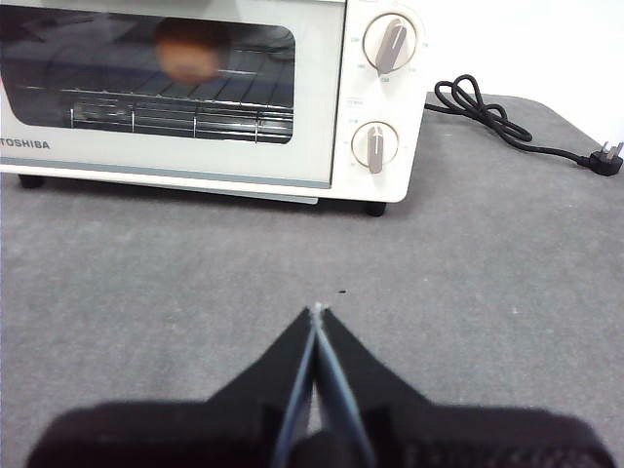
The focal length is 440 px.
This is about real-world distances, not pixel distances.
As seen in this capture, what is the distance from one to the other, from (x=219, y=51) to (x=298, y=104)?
0.067 m

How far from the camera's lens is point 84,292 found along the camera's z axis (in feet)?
0.981

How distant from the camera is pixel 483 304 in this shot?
32.1cm

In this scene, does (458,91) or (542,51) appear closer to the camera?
(458,91)

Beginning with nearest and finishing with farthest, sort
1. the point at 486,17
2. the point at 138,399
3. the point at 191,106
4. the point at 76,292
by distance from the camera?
the point at 138,399 → the point at 76,292 → the point at 191,106 → the point at 486,17

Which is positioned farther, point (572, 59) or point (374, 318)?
point (572, 59)

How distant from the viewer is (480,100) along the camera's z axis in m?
0.605

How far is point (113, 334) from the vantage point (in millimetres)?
271

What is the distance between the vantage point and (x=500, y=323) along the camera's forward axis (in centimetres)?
30.7

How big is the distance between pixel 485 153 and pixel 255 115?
0.337 metres

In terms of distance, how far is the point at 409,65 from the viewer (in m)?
0.314

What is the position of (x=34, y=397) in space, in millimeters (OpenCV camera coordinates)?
(-151, 87, 233)

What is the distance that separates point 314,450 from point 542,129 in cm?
60.8

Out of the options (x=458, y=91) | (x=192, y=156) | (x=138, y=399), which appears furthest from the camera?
(x=458, y=91)

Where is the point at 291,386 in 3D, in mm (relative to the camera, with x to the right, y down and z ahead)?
(-5, 29, 84)

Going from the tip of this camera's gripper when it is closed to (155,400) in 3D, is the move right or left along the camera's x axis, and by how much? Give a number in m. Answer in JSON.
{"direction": "left", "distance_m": 0.088}

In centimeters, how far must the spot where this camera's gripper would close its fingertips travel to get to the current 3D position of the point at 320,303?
17.6

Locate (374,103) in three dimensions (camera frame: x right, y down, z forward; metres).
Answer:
(0.041, -0.097, 0.330)

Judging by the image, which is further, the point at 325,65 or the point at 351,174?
the point at 351,174

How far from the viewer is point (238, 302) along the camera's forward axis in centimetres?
30.3

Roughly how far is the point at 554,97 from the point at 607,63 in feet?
0.293

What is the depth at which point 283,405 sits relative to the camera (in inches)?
3.03

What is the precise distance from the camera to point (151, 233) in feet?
1.185

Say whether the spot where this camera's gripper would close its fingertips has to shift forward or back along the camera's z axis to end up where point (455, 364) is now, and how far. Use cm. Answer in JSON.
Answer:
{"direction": "forward", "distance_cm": 14.0}

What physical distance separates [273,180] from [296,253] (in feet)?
0.224

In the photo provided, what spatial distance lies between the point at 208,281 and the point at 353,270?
0.110 meters

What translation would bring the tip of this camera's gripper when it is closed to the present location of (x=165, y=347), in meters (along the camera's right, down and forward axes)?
(-0.093, 0.044, 0.133)
